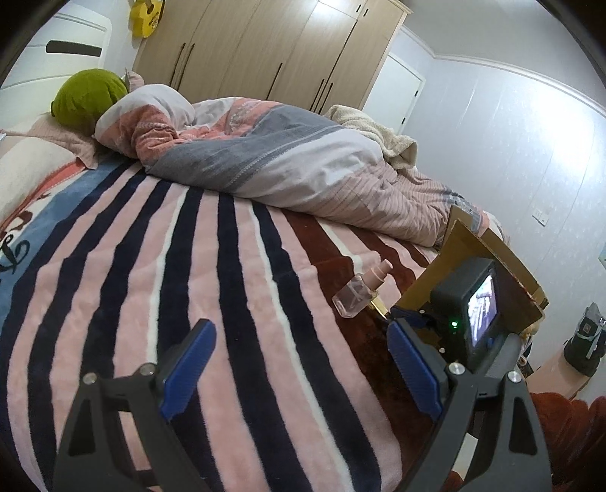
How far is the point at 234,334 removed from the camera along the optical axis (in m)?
0.21

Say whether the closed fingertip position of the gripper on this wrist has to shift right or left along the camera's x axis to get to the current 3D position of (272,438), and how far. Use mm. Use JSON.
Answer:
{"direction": "left", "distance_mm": 23}

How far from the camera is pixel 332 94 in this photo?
1745 millimetres

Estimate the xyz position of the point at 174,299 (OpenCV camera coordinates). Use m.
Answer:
(-0.132, 0.046, 0.214)

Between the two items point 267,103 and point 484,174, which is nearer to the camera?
point 267,103

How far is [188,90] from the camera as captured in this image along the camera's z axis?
4.527ft

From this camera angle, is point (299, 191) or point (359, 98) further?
point (359, 98)

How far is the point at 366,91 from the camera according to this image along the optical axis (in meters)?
1.78

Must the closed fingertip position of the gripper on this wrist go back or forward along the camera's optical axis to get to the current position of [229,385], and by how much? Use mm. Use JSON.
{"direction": "forward", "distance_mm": 38}

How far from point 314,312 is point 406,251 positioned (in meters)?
0.35

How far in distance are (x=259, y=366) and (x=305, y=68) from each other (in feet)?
7.16

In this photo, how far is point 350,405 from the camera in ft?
0.62

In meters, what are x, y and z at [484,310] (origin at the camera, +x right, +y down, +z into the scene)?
(0.149, 0.044, 0.142)

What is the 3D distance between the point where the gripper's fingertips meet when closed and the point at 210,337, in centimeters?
5.2

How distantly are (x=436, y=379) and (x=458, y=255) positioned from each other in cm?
21.2

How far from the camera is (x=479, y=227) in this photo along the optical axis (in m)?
0.61

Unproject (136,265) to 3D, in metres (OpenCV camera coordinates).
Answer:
(-0.192, 0.011, 0.221)

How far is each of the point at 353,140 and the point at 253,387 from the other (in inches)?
23.68

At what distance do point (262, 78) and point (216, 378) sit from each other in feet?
6.88

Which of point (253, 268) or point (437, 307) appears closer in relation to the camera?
point (437, 307)

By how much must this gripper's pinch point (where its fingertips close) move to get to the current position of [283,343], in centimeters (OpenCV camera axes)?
(-1.8, 5.4, 9.5)

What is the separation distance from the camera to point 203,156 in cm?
41.5

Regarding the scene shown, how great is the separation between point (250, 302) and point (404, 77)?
336.2cm

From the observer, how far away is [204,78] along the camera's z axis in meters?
1.36

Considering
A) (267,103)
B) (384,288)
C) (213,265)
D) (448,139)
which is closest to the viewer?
(213,265)

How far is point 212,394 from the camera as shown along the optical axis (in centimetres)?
15.6

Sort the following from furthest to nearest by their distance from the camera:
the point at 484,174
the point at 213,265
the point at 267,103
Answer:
the point at 484,174 > the point at 267,103 > the point at 213,265
